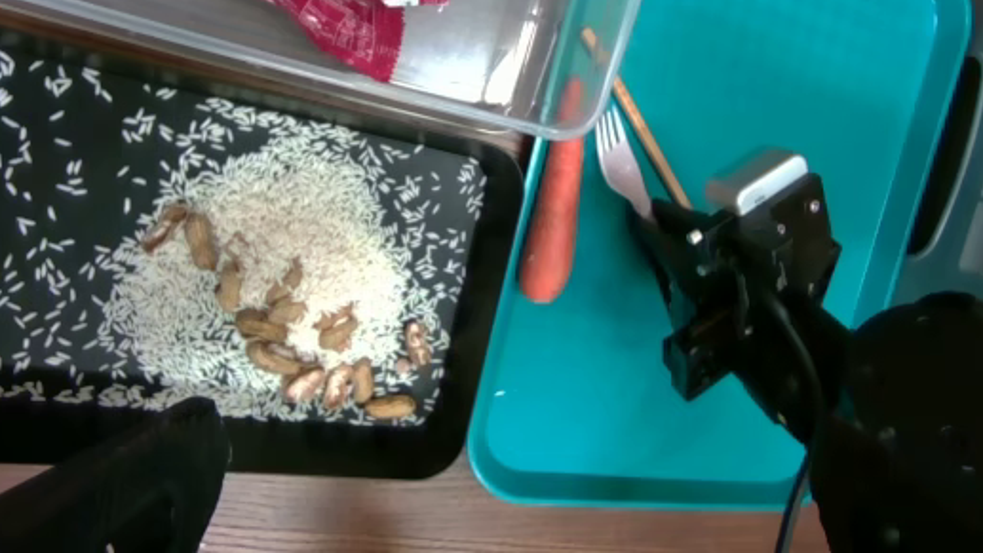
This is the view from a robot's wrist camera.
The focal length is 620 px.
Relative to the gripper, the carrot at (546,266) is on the right.
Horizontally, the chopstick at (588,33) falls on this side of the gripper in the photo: right
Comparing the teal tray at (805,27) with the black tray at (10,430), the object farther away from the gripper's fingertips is the teal tray.
